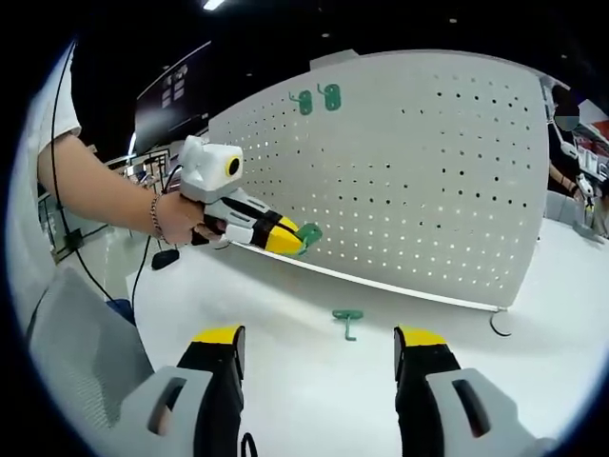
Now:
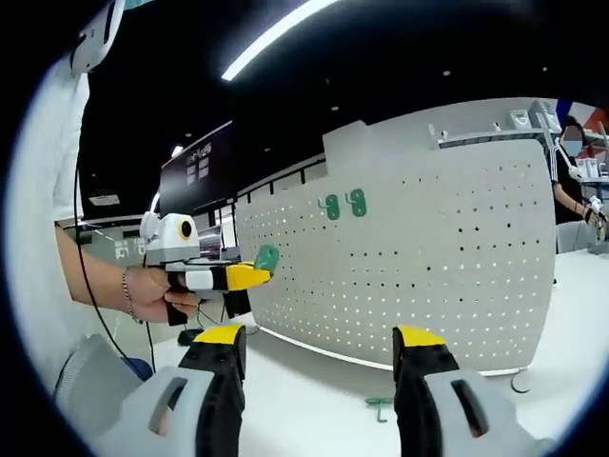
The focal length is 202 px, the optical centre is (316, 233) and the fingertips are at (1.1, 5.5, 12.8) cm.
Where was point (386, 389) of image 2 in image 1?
[355, 304]
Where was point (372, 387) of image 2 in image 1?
[340, 301]
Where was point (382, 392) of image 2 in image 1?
[350, 306]
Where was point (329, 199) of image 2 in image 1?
[303, 95]
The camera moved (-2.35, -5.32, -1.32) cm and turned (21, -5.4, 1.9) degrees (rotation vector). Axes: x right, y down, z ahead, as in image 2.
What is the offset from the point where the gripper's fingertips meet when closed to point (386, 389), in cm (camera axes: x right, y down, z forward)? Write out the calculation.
In image 1: (355, 304)
Lens distortion: too large to triangulate
Depth ~ 25.1 cm
Right of the camera ~ 12.0 cm
Down from the camera ~ 26.5 cm
From the fingertips = (right, down, depth) - fingertips = (12.0, 26.5, 25.1) - (1.1, 5.5, 12.8) = (10.9, 21.0, 12.3) cm
Would closing now pinch that exact spot? no
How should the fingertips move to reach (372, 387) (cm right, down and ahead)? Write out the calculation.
In image 1: (340, 301)
Lens distortion: too large to triangulate
Depth ~ 26.5 cm
Right of the camera ~ 9.8 cm
Down from the camera ~ 26.8 cm
From the fingertips = (right, down, depth) - fingertips = (9.8, 26.8, 26.5) - (1.1, 5.5, 12.8) = (8.7, 21.3, 13.7) cm
Would closing now pinch that exact spot? no
